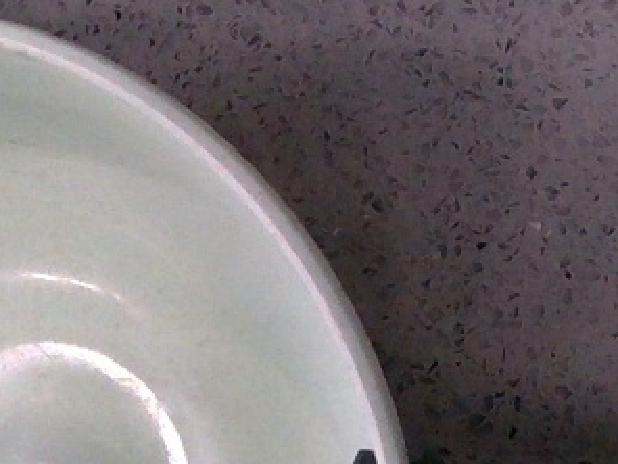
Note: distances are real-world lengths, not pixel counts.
line length point (x=439, y=354) to point (x=130, y=78):
9cm.
lens-to-point (x=130, y=78) distance:
9cm.
nearer of point (x=504, y=93) and point (x=147, y=333):
Point (x=147, y=333).
point (x=372, y=126) to point (x=147, y=333) straight line:
6cm.
spatial distance point (x=543, y=111) to point (x=504, y=93):
1cm.
